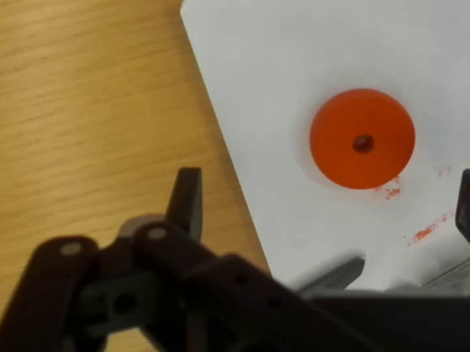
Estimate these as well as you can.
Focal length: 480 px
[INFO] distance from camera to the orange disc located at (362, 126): 0.18 m
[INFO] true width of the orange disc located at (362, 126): 0.04 m
